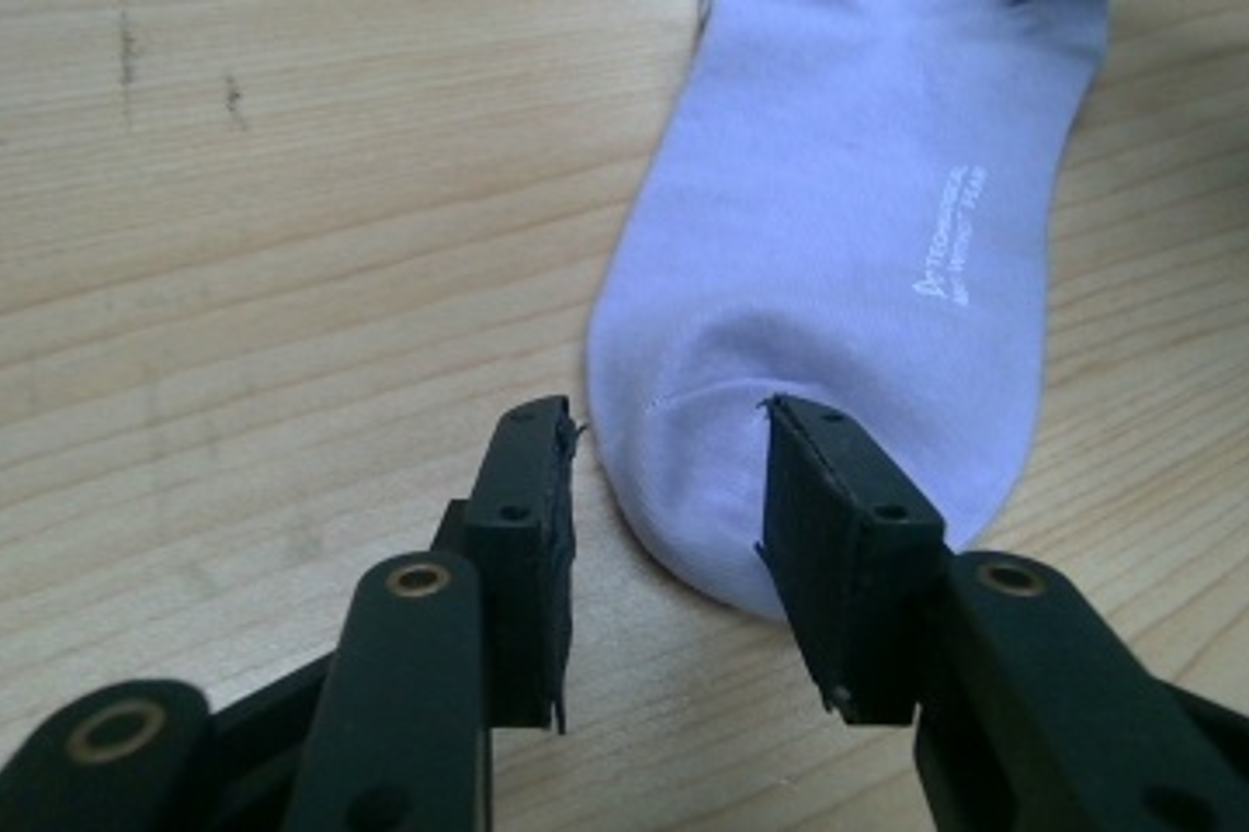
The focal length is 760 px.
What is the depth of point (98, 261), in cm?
13.9
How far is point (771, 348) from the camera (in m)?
0.119
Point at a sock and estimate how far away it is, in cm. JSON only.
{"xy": [830, 268], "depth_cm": 14.4}
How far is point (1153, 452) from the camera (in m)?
0.137
